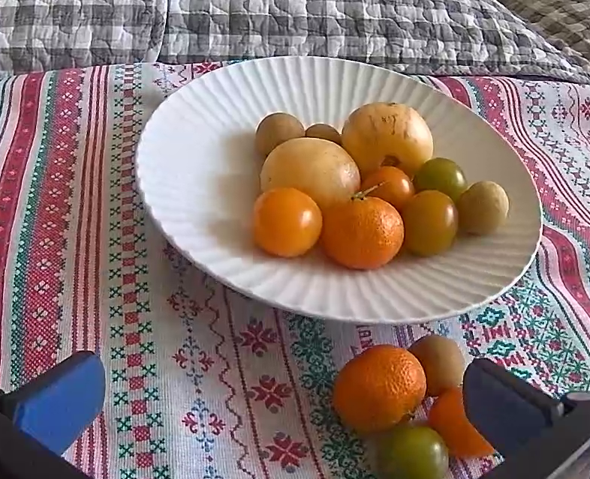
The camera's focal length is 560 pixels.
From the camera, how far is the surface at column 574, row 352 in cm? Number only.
26
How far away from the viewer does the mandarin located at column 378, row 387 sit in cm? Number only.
20
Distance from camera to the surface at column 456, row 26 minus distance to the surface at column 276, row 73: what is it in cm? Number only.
9
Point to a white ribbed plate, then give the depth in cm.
column 197, row 169, 28 cm
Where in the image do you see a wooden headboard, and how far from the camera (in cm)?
Wooden headboard not found
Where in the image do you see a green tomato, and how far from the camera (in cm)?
column 412, row 457, 19 cm
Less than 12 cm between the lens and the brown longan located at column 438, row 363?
Nope
